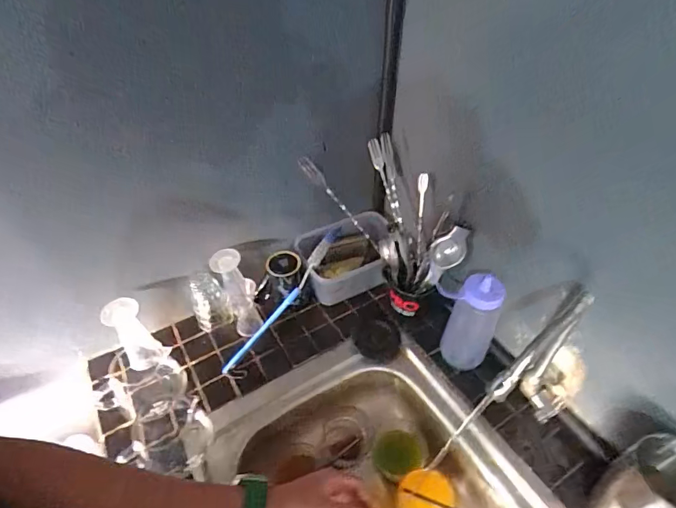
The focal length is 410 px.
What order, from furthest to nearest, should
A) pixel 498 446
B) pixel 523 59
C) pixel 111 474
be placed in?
pixel 523 59, pixel 498 446, pixel 111 474

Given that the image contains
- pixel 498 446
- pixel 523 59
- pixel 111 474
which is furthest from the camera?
pixel 523 59

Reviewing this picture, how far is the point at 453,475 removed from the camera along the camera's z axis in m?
0.649

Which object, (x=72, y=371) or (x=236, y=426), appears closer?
(x=236, y=426)

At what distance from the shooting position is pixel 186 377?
702 millimetres

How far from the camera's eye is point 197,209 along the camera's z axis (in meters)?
0.647

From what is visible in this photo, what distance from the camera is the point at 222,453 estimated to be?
0.617 metres

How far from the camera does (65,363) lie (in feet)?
2.283

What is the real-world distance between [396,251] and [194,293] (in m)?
0.342

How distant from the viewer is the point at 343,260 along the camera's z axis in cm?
85.0

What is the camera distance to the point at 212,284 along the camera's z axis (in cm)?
71.0

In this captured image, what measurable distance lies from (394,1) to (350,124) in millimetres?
308

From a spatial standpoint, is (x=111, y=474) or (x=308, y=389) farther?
(x=308, y=389)

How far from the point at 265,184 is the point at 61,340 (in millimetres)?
443

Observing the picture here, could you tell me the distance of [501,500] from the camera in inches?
23.21

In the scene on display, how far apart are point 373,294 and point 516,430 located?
0.341 metres

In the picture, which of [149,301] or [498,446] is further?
[149,301]

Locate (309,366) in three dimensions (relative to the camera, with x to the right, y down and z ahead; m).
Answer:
(-0.049, 0.195, 0.710)

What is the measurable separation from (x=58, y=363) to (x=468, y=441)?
67.8 centimetres

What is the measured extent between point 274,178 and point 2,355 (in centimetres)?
51.4

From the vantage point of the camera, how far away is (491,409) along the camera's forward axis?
653mm

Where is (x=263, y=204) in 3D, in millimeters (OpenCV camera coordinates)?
(-117, -78, 647)

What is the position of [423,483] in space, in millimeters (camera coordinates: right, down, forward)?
(119, 321, 572)
